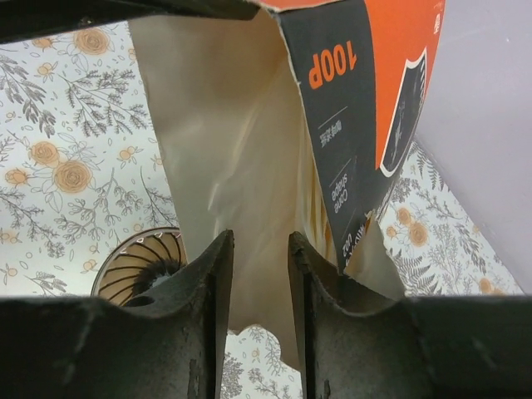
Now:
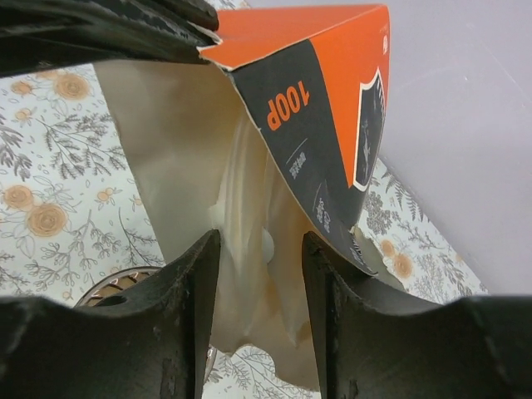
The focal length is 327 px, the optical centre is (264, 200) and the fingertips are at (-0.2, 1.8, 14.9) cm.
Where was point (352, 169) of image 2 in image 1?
[382, 152]
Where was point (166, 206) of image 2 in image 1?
[188, 176]
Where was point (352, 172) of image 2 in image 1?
[381, 154]
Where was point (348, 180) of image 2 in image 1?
[376, 162]
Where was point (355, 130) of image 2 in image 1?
[392, 110]
